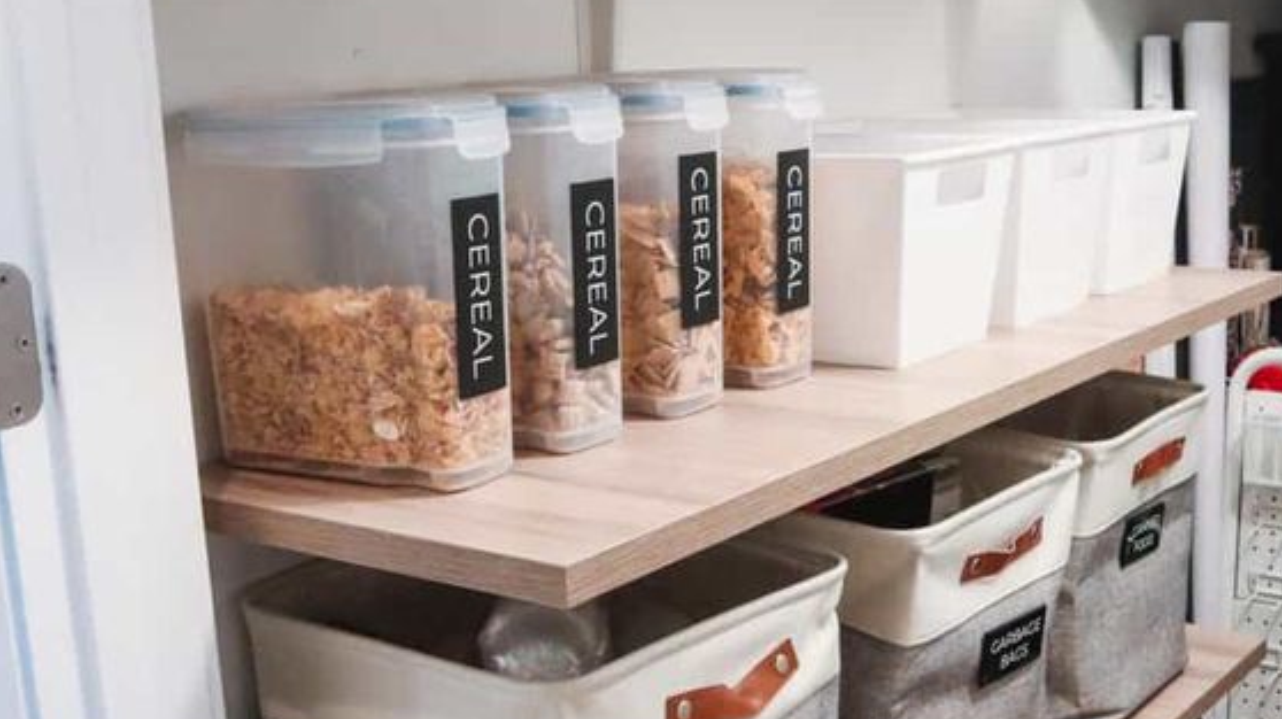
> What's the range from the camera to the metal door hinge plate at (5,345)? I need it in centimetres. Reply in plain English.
Its depth is about 141 centimeters.
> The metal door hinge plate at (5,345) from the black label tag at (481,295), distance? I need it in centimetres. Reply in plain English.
Somewhere around 31 centimeters.
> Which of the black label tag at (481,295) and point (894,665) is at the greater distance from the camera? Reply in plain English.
Point (894,665) is deeper.
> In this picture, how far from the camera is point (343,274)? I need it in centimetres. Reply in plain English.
Depth: 157 centimeters.
